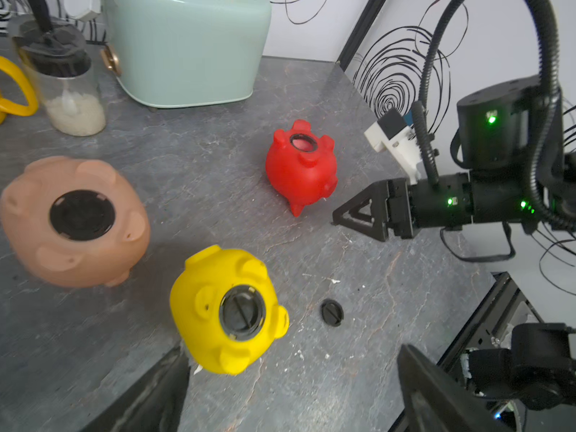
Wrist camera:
- farther from lens, the surface at <111, 48> or the yellow piggy bank near <225, 310>: the surface at <111, 48>
- the pink piggy bank near <72, 220> depth (from camera): 0.207 meters
- the surface at <348, 94> observed depth: 0.687 meters
- proximity winner the surface at <299, 23> vs the surface at <378, 193>: the surface at <378, 193>
